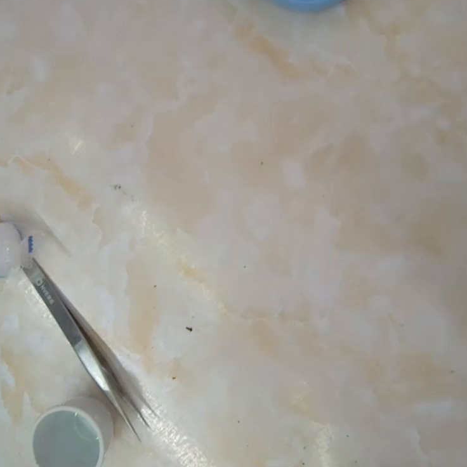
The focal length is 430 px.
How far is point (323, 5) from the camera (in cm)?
24.2
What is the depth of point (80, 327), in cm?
27.6
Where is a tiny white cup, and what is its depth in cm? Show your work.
Pixel: (72, 432)
Endpoints: (34, 425), (104, 454)
Apparent size = √((104 − 34)² + (454 − 425)²) = 76 px
Real size ≈ 4.3 cm
Depth = focal length × real size ÷ apparent size = 430 × 4.3 ÷ 76 = 24.3 cm
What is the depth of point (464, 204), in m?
0.25
